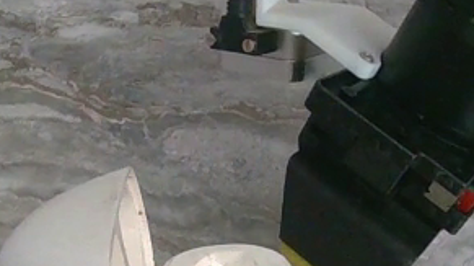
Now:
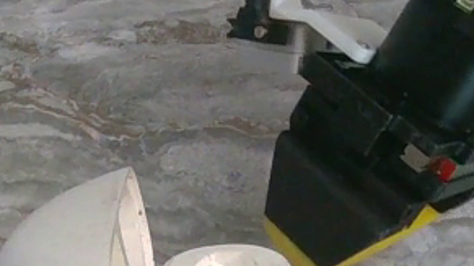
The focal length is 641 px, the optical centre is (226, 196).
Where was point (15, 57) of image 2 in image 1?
[13, 36]
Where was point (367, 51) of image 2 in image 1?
moved
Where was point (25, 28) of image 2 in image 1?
[23, 6]
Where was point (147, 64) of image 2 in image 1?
[150, 46]
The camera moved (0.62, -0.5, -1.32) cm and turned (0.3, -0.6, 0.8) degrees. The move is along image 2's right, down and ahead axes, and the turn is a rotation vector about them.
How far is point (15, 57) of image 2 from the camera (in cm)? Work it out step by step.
Match in image 1: (13, 36)
Lens distortion: small
Without the rotation = (13, 36) rotated by (-0.3, 0.6, -0.8) degrees = (19, 43)
Shift in y = 43 - 57 = -14 px
Pixels from centre = 43 - 196 = -153 px
Depth = (focal length × move down - pixels from centre × move ahead) / shift = (641 × (-0.5) - (-153) × (-1.32)) / (-14) = (-320.5 - 201.96) / (-14) = -522.46 / (-14) = 37.3 cm
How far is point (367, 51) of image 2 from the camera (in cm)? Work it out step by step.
Match in image 1: it moved, so can't triangulate
Depth ≈ 23.5 cm
